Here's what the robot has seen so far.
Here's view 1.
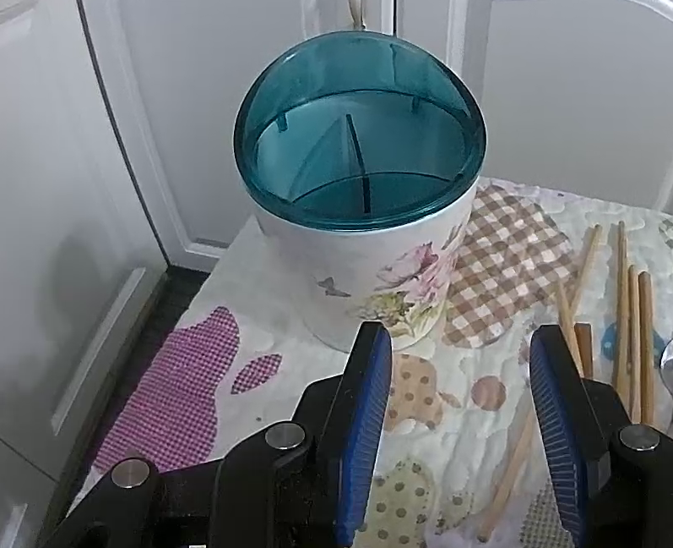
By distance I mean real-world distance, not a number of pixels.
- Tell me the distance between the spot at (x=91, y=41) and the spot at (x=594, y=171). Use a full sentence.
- A straight line from the spot at (x=91, y=41) to the spot at (x=594, y=171) would be 71.3 centimetres long.
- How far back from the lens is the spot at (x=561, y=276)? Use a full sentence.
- Along the camera's viewing axis, the spot at (x=561, y=276) is 31.8 centimetres out.
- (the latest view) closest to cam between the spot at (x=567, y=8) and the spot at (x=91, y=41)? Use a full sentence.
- Comparing the spot at (x=567, y=8) and the spot at (x=91, y=41), the smaller distance from the camera belongs to the spot at (x=567, y=8).
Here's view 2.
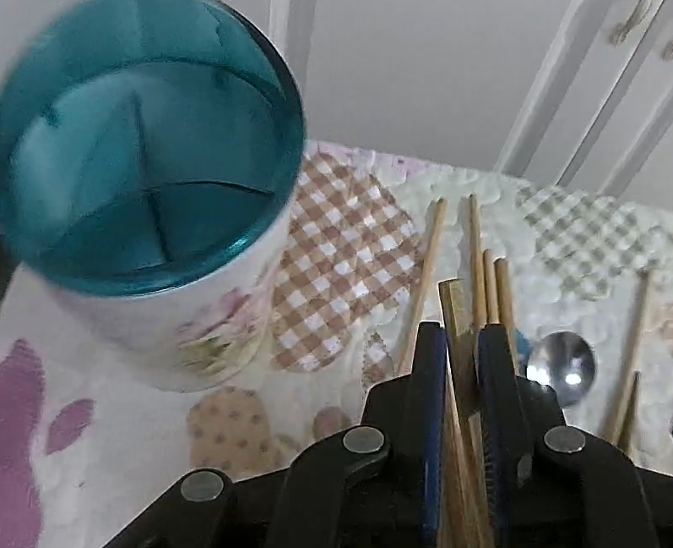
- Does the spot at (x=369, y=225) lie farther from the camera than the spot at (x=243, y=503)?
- yes
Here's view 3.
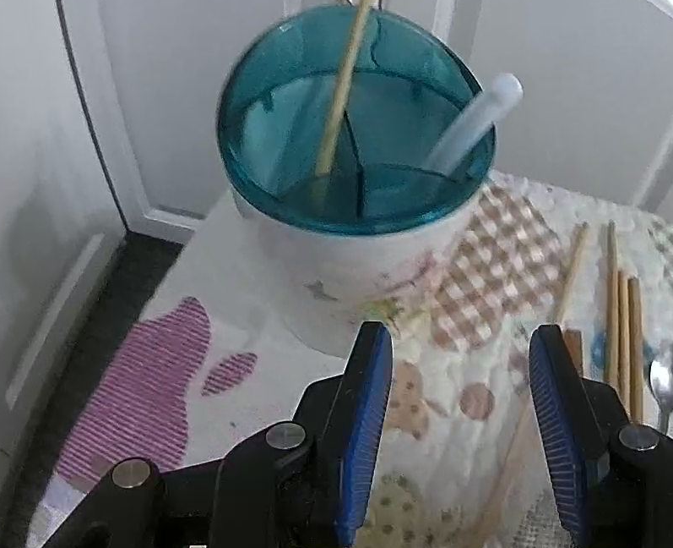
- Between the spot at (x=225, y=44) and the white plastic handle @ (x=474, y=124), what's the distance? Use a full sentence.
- The straight-line distance between the spot at (x=225, y=44) and the white plastic handle @ (x=474, y=124) is 45.1 centimetres.
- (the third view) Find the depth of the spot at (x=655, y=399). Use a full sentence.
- The z-distance from the camera to the spot at (x=655, y=399) is 25.2 centimetres.
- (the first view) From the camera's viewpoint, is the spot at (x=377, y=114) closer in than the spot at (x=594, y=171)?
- yes
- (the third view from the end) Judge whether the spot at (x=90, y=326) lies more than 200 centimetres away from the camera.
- no
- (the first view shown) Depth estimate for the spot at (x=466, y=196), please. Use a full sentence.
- In camera coordinates, the spot at (x=466, y=196) has a depth of 22.1 centimetres.
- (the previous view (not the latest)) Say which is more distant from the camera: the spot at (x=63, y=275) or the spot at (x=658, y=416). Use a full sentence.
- Between the spot at (x=63, y=275) and the spot at (x=658, y=416), the object deeper in the scene is the spot at (x=658, y=416).
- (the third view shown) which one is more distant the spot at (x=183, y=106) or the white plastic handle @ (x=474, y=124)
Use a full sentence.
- Of the spot at (x=183, y=106) and the white plastic handle @ (x=474, y=124), the camera is farther from the spot at (x=183, y=106).
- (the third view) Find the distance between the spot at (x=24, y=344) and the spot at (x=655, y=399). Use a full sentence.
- Measured in 3D, the distance from the spot at (x=24, y=344) to the spot at (x=655, y=399) is 79.4 centimetres.
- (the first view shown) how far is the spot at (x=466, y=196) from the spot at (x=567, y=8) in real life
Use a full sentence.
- The actual distance between the spot at (x=567, y=8) and the spot at (x=466, y=196) is close to 35.0 centimetres.
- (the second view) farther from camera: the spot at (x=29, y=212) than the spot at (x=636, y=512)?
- yes
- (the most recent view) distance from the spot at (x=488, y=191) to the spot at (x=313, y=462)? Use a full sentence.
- The estimated distance from the spot at (x=313, y=462) to the spot at (x=488, y=191) is 30.6 centimetres.
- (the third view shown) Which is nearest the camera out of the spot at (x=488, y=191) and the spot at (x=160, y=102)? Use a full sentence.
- Comparing the spot at (x=488, y=191) and the spot at (x=160, y=102), the smaller distance from the camera belongs to the spot at (x=488, y=191).
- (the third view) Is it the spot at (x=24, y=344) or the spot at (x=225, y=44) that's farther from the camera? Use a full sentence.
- Depth comparison of the spot at (x=24, y=344) and the spot at (x=225, y=44): the farther is the spot at (x=24, y=344).
